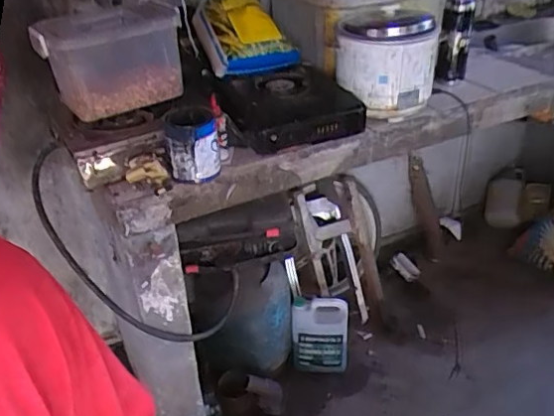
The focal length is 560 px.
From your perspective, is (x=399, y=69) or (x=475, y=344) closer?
(x=399, y=69)

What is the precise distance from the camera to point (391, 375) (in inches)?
71.91

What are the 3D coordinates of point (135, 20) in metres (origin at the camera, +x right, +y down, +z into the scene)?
(-0.278, -0.368, 1.109)

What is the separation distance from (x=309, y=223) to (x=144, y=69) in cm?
91.1

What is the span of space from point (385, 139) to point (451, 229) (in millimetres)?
1219

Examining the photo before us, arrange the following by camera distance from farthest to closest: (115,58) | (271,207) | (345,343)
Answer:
(345,343) → (271,207) → (115,58)

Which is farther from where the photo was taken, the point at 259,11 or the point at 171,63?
the point at 259,11

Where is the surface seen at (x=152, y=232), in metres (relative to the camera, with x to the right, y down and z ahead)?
(-0.255, 0.051, 1.145)

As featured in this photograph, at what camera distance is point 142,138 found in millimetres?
1135

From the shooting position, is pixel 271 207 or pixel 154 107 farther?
pixel 271 207

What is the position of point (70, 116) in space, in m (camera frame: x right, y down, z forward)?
(-0.427, -0.189, 1.166)

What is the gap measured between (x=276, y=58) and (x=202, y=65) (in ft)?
0.600

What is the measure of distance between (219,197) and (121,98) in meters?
0.274

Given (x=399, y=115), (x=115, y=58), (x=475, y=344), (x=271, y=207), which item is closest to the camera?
(x=115, y=58)

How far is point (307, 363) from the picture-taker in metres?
1.779

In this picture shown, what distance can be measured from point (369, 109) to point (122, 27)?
1.819ft

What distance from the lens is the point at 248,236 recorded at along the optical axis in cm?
143.6

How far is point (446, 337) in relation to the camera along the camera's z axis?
1.923 metres

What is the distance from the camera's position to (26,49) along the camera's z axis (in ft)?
4.623

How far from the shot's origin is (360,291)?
6.508 feet

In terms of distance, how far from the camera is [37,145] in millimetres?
1463

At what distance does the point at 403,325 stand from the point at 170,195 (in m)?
1.154

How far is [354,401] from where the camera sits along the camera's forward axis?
5.676 feet
